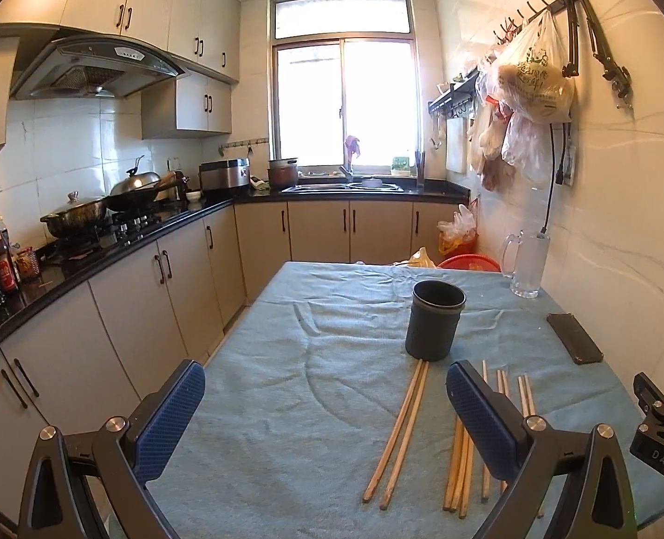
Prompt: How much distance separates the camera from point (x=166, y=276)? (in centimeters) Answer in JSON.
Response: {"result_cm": 107.4}

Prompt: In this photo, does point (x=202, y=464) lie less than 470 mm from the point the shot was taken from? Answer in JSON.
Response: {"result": true}

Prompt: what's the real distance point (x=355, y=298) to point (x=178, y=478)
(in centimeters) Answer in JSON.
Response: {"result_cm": 46.4}

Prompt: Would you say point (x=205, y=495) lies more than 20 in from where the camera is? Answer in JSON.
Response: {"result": false}

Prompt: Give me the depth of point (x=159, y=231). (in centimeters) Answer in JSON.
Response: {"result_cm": 101.8}

